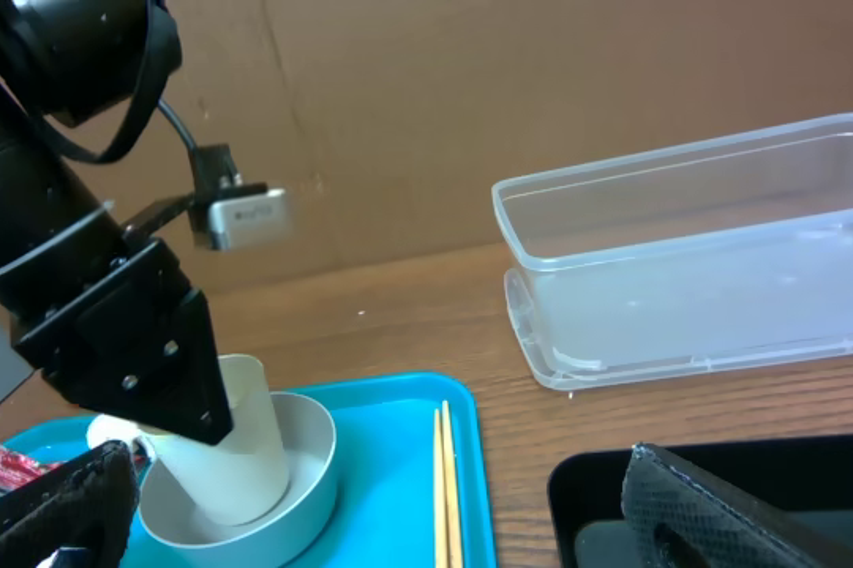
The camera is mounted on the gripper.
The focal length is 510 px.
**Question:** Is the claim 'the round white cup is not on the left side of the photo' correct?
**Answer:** No

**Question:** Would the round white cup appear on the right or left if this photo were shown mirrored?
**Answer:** Right

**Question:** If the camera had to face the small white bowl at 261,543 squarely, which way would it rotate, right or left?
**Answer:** Left

